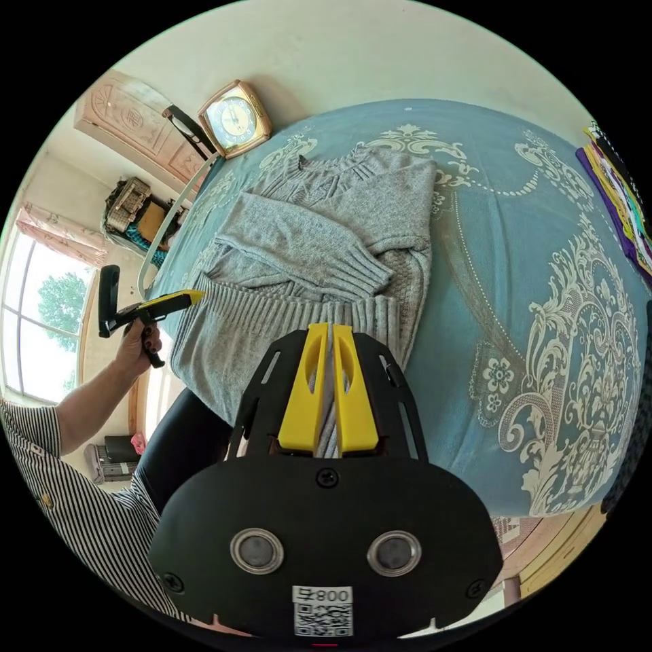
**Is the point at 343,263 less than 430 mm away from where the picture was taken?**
Yes

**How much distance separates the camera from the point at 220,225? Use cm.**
46.3 cm

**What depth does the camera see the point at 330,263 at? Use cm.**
23.1 cm

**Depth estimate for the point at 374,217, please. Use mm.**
227 mm

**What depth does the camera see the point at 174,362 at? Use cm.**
34.3 cm

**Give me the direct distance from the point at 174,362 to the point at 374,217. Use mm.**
481 mm

